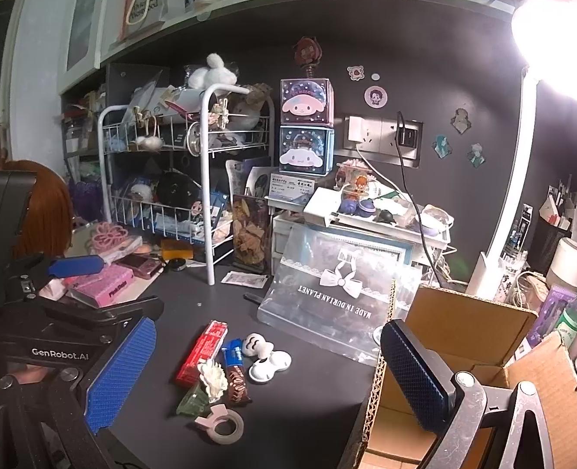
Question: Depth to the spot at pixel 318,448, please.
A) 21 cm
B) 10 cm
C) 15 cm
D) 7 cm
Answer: A) 21 cm

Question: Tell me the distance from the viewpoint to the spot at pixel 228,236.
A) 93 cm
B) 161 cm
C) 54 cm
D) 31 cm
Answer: C) 54 cm

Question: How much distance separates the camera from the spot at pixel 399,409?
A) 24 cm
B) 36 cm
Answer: A) 24 cm

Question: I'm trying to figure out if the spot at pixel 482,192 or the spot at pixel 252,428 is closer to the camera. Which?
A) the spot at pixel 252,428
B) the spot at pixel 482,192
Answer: A) the spot at pixel 252,428

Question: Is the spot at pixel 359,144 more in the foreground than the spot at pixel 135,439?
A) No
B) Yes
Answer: A) No

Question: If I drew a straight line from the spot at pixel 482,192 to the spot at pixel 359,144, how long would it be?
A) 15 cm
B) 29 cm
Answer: B) 29 cm

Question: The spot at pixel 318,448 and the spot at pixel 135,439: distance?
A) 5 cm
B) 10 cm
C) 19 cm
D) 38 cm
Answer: C) 19 cm

